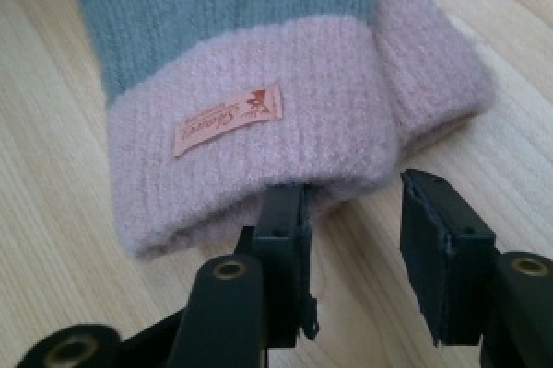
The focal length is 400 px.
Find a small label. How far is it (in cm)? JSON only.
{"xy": [253, 105], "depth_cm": 11.3}
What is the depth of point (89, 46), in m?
0.15
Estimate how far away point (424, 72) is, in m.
0.12
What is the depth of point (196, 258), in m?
0.13
